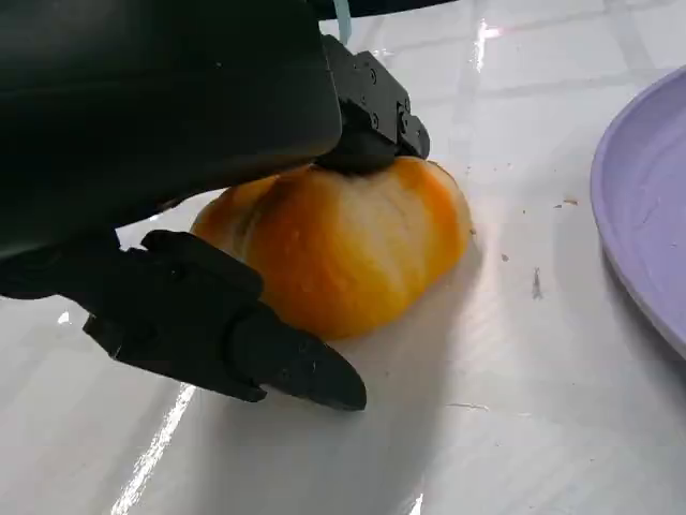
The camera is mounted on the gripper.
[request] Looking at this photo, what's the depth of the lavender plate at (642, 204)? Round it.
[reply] Approx. 6 in
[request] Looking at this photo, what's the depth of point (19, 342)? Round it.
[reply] Approx. 8 in
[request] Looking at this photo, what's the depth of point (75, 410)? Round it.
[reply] Approx. 7 in
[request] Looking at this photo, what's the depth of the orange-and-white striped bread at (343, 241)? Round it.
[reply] Approx. 5 in
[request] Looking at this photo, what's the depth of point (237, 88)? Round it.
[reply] Approx. 3 in
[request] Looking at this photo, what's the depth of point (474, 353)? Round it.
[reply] Approx. 5 in
